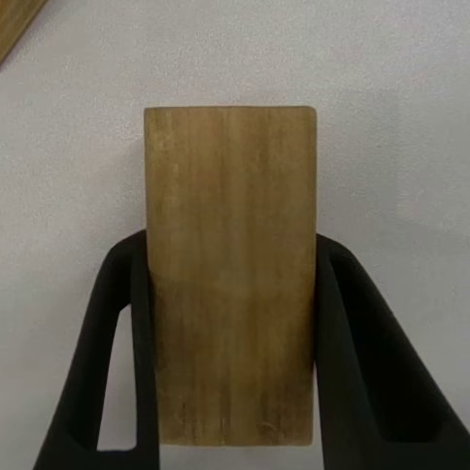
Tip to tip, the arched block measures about 59 mm.
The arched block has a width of 28 mm.
